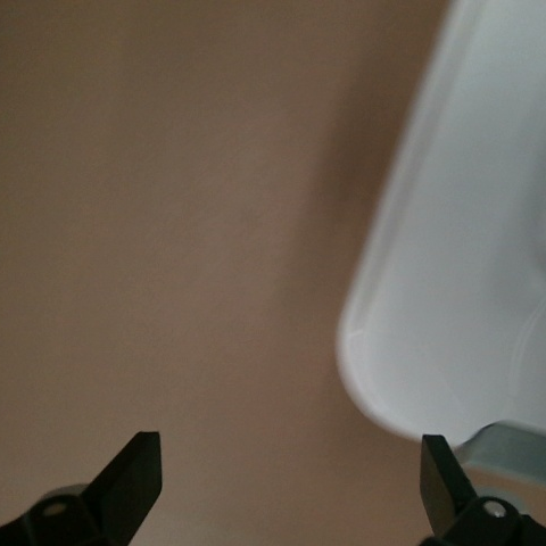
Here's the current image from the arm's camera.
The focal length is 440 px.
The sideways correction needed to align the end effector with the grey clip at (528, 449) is 12 centimetres to the right.
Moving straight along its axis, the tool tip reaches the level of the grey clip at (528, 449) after 7 centimetres.
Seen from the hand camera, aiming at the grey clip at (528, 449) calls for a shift down.
